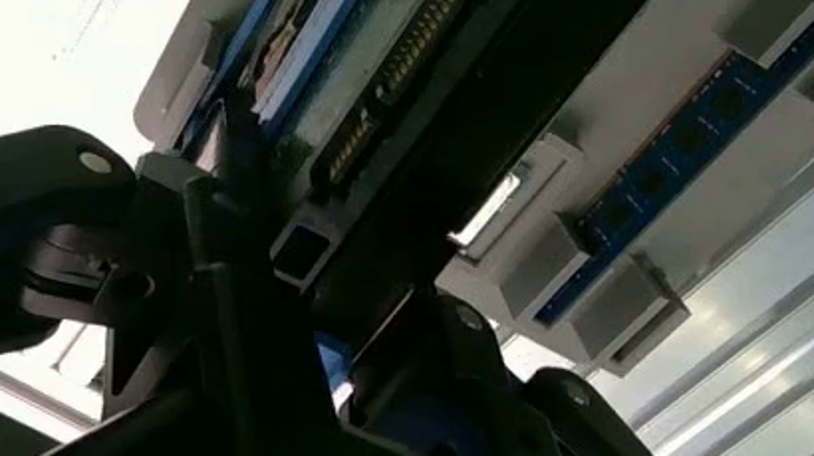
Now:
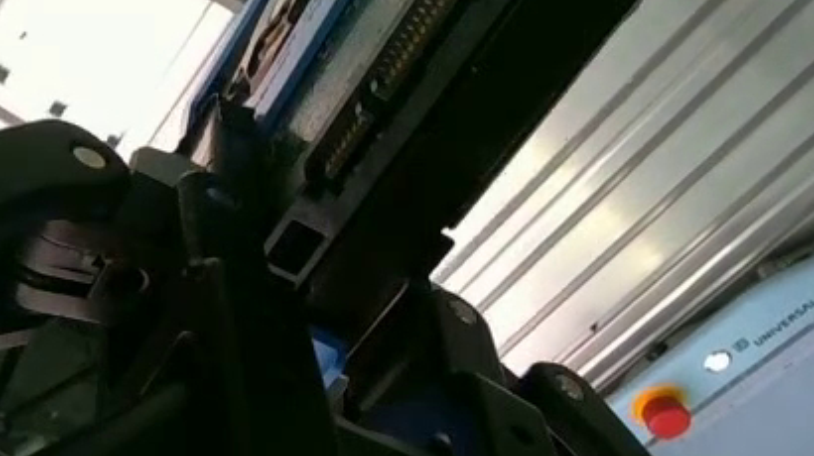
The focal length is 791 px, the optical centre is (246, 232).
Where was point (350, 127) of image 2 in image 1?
moved
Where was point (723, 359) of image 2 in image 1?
out of view
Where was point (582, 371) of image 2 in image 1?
out of view
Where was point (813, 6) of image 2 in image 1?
out of view
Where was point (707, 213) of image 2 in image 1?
out of view
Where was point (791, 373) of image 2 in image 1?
out of view
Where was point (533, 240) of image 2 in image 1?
out of view
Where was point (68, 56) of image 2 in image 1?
out of view
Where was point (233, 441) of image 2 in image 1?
on the gripper
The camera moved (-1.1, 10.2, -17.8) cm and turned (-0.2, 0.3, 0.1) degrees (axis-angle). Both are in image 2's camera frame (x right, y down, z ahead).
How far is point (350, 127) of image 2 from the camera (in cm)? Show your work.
Same point in image 1: it moved, so can't triangulate
Depth ~ 11.9 cm
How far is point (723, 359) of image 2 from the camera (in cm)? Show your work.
Same point in image 1: out of view, so can't triangulate
Depth ~ 52.7 cm
